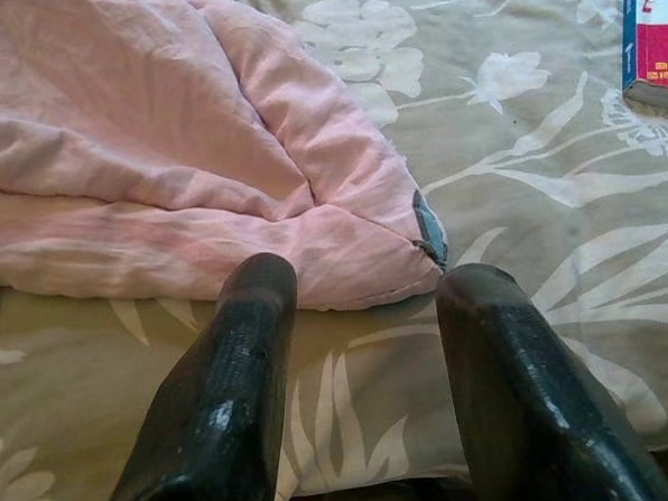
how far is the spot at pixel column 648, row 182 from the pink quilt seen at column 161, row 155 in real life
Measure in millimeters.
Approx. 248 mm.
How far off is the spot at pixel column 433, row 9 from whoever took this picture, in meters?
Approx. 0.30 m.
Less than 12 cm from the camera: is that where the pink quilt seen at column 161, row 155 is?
Nope.
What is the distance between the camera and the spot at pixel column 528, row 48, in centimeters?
Approx. 28 cm.
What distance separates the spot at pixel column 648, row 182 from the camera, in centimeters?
Approx. 24 cm.
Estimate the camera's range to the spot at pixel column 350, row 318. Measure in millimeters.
Approx. 202 mm.
